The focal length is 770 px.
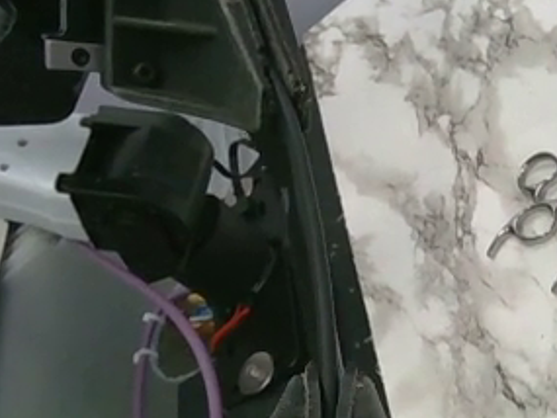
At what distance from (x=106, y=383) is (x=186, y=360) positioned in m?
0.097

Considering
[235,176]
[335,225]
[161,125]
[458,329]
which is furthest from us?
[235,176]

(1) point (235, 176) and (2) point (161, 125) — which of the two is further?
(1) point (235, 176)

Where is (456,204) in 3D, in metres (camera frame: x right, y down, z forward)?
(0.107, -0.003, 0.457)

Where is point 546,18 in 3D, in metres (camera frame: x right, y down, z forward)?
(0.173, -0.123, 0.494)

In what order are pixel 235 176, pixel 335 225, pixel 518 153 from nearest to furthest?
pixel 518 153 < pixel 335 225 < pixel 235 176

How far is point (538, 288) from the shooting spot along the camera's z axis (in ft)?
1.247

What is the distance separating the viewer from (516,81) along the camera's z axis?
1.575 ft

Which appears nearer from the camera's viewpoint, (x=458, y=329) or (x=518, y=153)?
(x=458, y=329)

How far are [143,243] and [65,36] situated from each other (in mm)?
219

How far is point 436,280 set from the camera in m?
0.433

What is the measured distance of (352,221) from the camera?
1.700ft

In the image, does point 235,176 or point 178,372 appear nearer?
point 178,372

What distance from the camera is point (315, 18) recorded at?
2.415ft

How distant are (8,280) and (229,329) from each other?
0.431 metres

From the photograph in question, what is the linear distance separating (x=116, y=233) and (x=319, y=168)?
0.576ft

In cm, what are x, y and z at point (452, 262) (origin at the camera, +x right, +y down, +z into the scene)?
(10.0, 3.1, 43.2)

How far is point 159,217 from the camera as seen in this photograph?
1.495 ft

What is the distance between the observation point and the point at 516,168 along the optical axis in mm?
438

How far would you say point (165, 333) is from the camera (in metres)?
0.593

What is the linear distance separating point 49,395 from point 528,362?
0.448m

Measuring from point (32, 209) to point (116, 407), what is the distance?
0.187 metres

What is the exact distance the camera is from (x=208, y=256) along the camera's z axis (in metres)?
0.502
